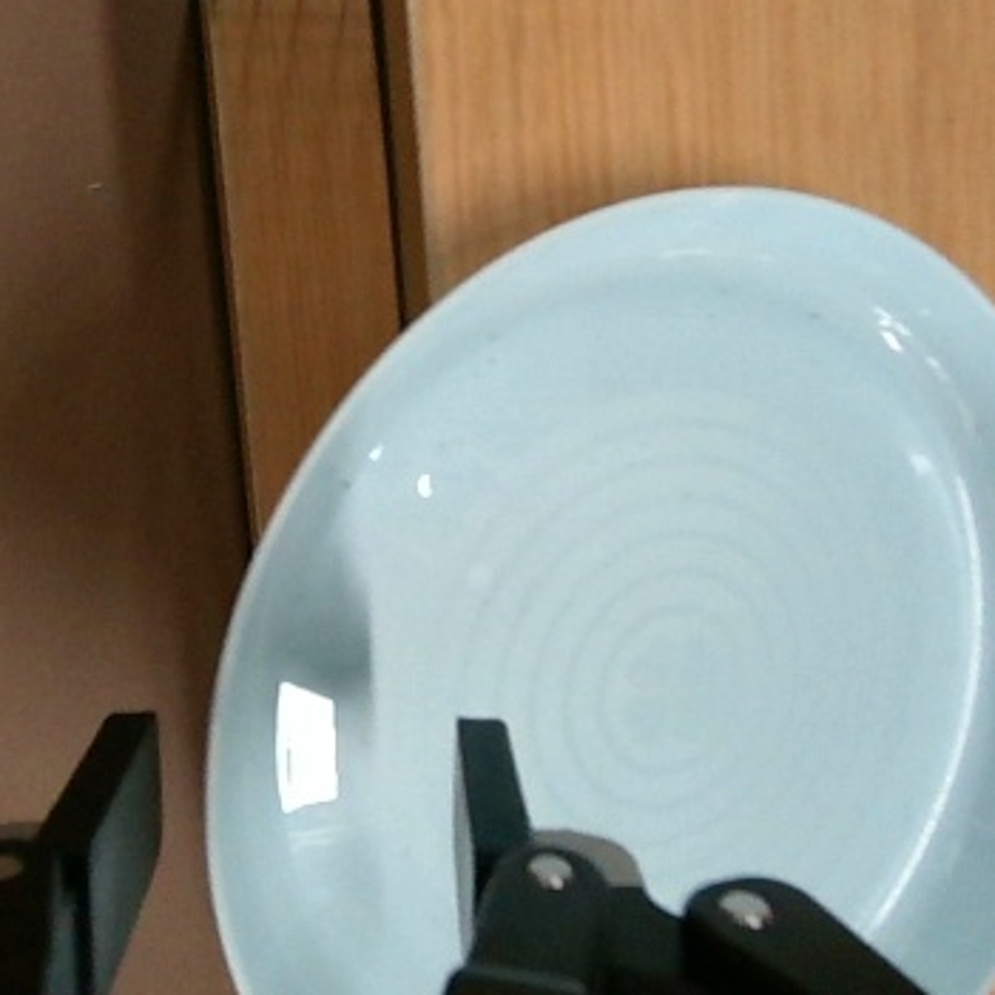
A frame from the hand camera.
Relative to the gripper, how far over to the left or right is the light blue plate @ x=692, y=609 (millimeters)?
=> Right: 70 mm.
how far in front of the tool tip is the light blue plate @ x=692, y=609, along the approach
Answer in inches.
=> Roughly 1.9 in.
